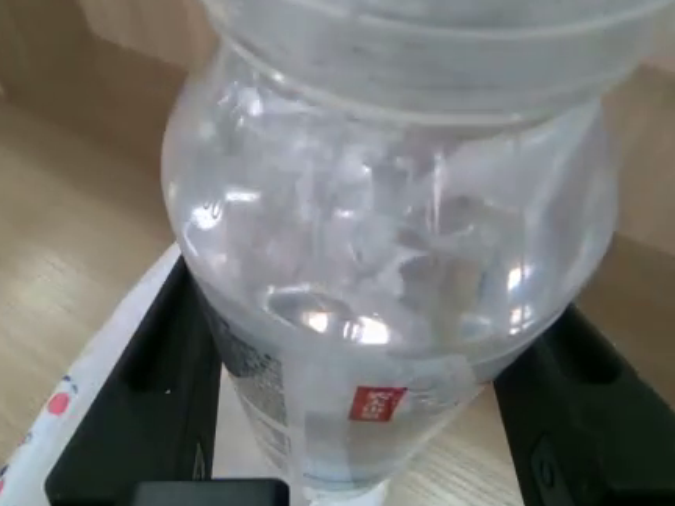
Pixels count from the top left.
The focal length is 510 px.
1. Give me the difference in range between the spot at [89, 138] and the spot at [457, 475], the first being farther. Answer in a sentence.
The front-to-back separation from the spot at [457, 475] back to the spot at [89, 138] is 176 millimetres.
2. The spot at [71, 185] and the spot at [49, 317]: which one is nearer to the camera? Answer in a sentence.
In the comparison between the spot at [71, 185] and the spot at [49, 317], the closer to the camera is the spot at [49, 317].
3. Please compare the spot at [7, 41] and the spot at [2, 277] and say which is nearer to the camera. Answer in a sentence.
When the spot at [7, 41] and the spot at [2, 277] are compared by distance to the camera, the closer is the spot at [2, 277].
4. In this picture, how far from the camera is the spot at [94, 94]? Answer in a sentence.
From the viewpoint of this photo, the spot at [94, 94] is 551 millimetres away.
